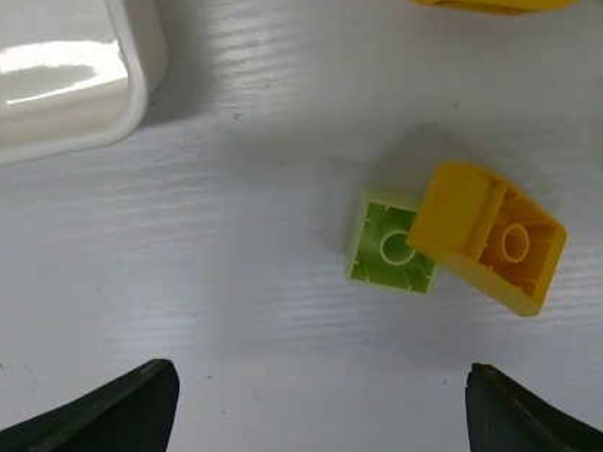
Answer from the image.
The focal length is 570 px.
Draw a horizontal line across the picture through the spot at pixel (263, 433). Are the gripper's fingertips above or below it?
In the picture, the gripper's fingertips are above the spot at pixel (263, 433).
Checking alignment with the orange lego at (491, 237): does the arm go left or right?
Looks like right.
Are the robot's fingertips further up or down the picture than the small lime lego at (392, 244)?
The robot's fingertips are further down in the picture.
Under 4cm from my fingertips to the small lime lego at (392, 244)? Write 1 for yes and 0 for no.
0
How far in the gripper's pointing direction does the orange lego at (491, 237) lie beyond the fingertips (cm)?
It's 6.1cm.
